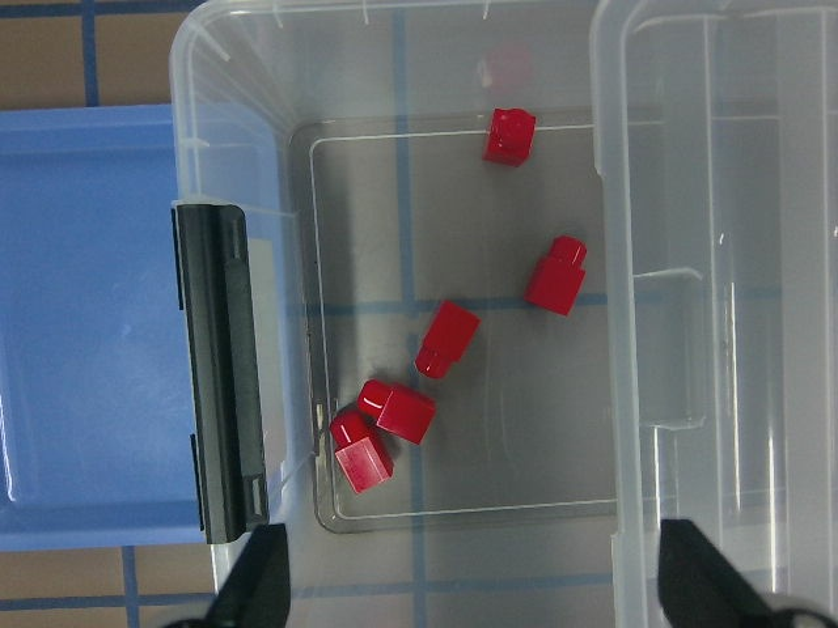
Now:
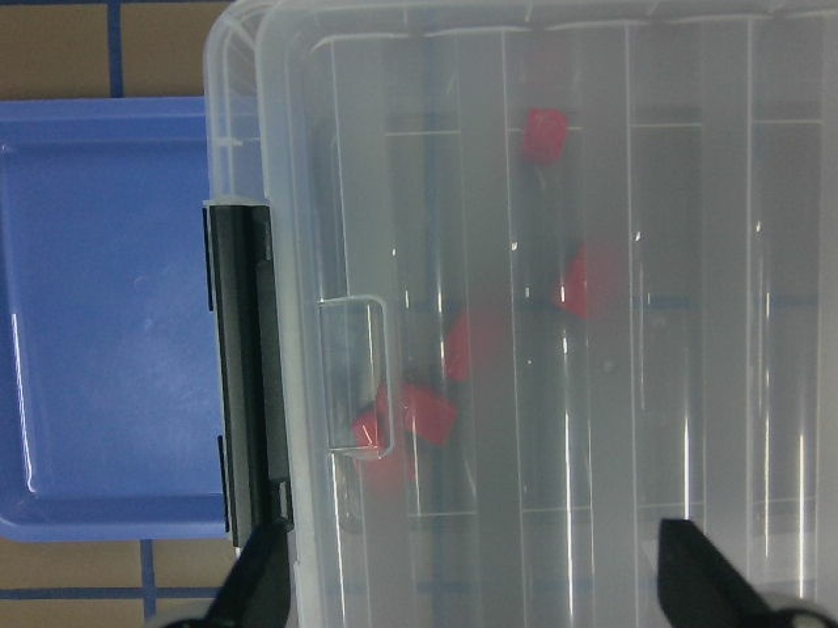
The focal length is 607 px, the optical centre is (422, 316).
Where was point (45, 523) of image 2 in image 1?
[25, 533]
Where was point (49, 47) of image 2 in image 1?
[24, 59]
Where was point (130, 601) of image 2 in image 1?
[112, 609]
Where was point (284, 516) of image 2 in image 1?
[259, 513]
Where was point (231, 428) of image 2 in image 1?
[202, 426]
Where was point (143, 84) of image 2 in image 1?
[119, 92]
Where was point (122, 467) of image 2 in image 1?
[103, 475]
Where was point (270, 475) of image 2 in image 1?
[243, 472]
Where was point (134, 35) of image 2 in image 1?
[108, 46]
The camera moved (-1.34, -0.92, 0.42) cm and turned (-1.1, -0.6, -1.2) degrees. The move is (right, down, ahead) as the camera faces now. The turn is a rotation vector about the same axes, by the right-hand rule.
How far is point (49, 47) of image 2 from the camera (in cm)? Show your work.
Same point in image 1: (24, 59)
Lens distortion: small
With the camera's turn undone = (24, 59) rotated by (1.1, 0.6, 1.2) degrees = (35, 39)
Parallax in x = 35 - 49 = -14 px
Pixels from centre = 35 - 422 = -387 px
Depth = (focal length * move right - pixels from centre * move ahead) / parallax = (607 * (-1.34) - (-387) * 0.42) / (-14) = (-813.38 - (-162.54)) / (-14) = -650.84 / (-14) = 46.5 cm
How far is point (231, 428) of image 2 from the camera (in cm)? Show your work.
Same point in image 1: (202, 426)
Lens distortion: small
With the camera's turn undone = (202, 426) rotated by (1.1, 0.6, 1.2) degrees = (208, 409)
Parallax in x = 208 - 231 = -23 px
Pixels from centre = 208 - 422 = -214 px
Depth = (focal length * move right - pixels from centre * move ahead) / parallax = (607 * (-1.34) - (-214) * 0.42) / (-23) = (-813.38 - (-89.88)) / (-23) = -723.5 / (-23) = 31.5 cm
